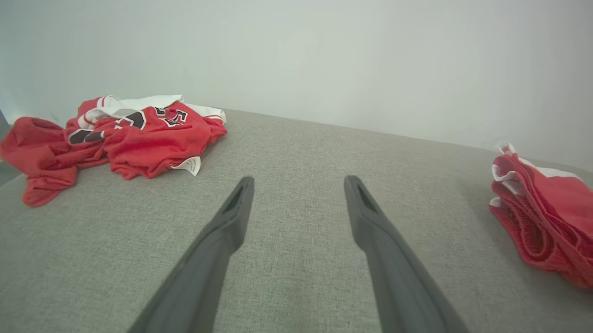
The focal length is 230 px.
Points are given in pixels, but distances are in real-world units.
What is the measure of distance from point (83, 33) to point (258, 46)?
0.46 m

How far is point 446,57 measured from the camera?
0.52 m

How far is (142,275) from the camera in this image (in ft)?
0.55

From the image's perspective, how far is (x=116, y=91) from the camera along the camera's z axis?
60.6cm

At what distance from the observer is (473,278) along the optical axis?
195 millimetres

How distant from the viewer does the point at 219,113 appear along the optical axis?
36.3 centimetres

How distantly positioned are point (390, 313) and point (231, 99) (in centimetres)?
62.8

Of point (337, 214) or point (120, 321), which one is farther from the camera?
point (337, 214)

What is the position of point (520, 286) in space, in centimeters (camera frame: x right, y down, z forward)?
(20.5, 10.3, 19.3)

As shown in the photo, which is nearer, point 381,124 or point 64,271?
point 64,271

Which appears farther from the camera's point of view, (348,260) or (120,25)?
(120,25)

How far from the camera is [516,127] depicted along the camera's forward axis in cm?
59.9

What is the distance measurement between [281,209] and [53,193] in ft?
0.77

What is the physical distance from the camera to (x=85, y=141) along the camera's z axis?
24.6cm

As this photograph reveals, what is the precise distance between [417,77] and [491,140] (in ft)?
1.00

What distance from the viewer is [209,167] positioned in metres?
0.27

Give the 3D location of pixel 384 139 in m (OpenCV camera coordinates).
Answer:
(0.161, -0.067, 0.415)

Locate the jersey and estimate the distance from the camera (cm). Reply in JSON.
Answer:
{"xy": [124, 133], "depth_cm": 23.6}
